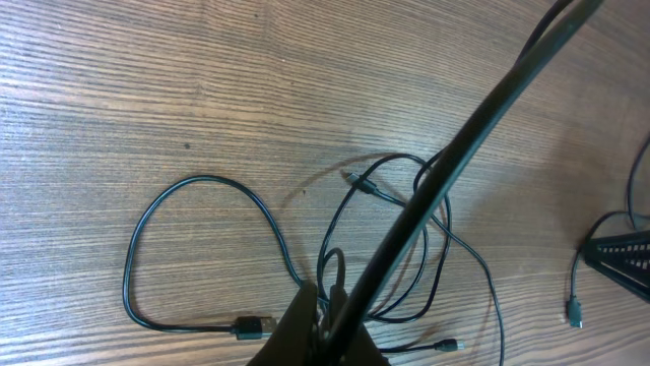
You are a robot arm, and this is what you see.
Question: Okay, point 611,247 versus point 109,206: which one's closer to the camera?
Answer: point 109,206

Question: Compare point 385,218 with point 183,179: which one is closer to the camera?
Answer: point 183,179

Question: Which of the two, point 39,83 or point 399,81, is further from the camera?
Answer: point 399,81

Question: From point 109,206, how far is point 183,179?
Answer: about 4.1 centimetres

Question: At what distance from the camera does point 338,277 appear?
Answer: about 25.2 centimetres

